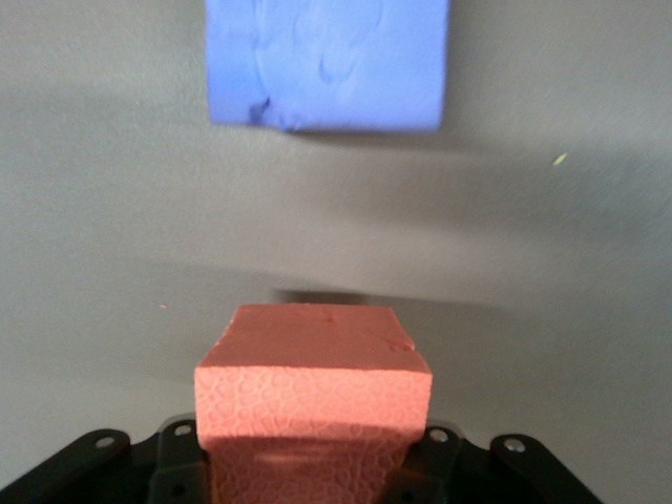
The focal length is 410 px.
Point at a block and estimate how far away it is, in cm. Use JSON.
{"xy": [313, 391], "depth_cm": 10.3}
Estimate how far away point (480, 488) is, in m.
0.10
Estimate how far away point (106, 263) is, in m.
0.19
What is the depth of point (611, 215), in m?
0.16
